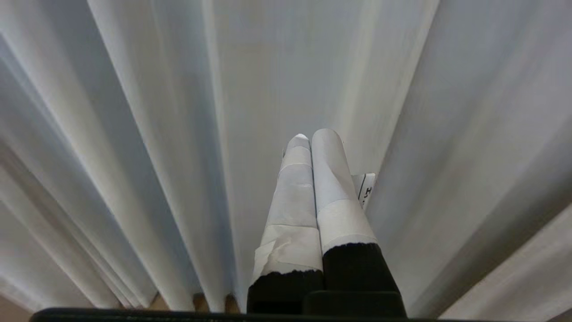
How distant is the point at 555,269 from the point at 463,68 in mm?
425

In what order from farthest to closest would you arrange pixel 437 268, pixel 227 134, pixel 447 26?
pixel 437 268
pixel 227 134
pixel 447 26

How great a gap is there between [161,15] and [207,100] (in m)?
0.12

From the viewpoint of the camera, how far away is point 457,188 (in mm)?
508

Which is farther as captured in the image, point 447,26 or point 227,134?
point 227,134

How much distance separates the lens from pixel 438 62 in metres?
0.37

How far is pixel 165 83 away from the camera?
1.314 ft

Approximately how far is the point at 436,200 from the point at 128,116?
0.55m

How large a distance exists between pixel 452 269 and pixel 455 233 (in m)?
0.13

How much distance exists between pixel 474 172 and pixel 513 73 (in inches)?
6.83

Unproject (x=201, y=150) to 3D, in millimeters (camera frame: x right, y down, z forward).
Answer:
(-147, -20, 494)

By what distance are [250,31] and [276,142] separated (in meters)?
0.17

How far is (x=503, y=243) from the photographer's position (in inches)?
21.73

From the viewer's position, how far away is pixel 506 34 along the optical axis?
1.111ft

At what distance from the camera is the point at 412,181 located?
0.52 metres

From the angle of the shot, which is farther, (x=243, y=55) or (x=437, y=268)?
(x=437, y=268)

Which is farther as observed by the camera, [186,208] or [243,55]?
[186,208]

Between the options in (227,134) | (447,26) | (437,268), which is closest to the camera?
(447,26)

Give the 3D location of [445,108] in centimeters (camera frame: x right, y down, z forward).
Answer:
(22.6, -7.7, 40.8)

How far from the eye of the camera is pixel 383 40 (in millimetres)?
344

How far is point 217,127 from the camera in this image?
1.496 feet

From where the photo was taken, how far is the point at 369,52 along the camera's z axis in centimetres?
35.5

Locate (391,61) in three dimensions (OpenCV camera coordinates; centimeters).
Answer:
(13.0, -12.7, 36.0)
